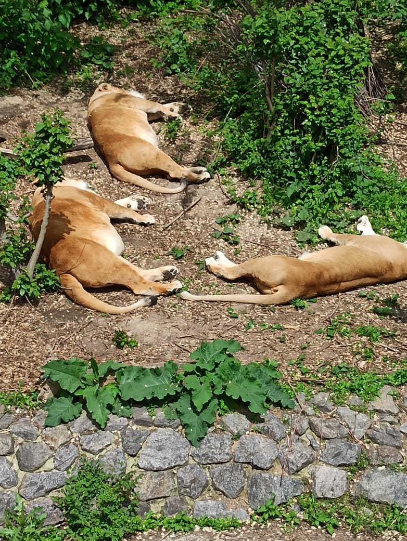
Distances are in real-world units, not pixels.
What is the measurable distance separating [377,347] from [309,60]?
3.36 m

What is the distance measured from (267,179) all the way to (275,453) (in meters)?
3.70

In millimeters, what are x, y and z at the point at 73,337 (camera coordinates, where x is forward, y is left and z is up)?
(6890, 1120, -572)

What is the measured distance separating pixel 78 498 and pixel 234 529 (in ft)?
3.93

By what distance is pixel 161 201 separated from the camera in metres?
8.88

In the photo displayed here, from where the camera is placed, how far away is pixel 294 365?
22.0ft

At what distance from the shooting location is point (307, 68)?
8561 mm

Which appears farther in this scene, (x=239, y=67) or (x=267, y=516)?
(x=239, y=67)

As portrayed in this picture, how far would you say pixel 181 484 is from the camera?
6108 millimetres

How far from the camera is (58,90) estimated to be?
10651mm

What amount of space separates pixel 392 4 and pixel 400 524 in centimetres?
681

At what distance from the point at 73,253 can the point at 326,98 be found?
321cm

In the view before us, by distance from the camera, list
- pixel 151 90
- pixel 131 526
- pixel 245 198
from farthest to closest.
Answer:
1. pixel 151 90
2. pixel 245 198
3. pixel 131 526

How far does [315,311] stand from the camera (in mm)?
7377

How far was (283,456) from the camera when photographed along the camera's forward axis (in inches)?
243

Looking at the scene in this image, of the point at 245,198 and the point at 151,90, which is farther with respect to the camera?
the point at 151,90

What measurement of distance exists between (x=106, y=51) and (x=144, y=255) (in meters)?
4.50

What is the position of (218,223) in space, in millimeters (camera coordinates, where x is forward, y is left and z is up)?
(8565, -164, 505)

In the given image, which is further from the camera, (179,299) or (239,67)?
(239,67)

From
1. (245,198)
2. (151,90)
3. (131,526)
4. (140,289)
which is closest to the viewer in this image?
(131,526)

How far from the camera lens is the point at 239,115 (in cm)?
1017

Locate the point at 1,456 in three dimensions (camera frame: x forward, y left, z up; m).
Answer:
(6.08, 1.53, -1.41)

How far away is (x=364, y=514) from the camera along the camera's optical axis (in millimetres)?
6092
